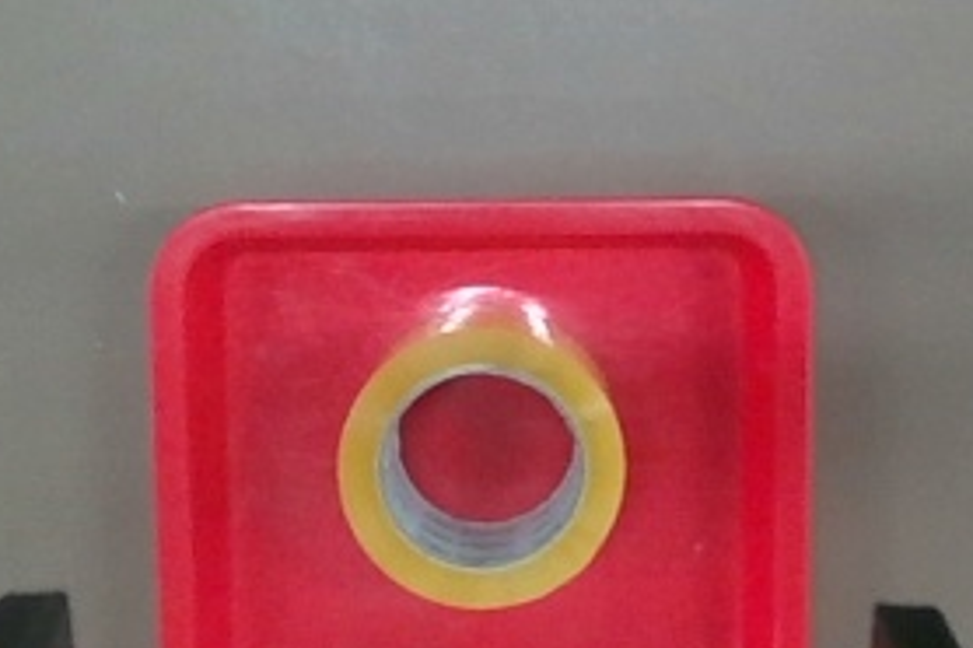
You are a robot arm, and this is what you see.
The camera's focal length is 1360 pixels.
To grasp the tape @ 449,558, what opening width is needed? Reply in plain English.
Approximately 11.5 cm.
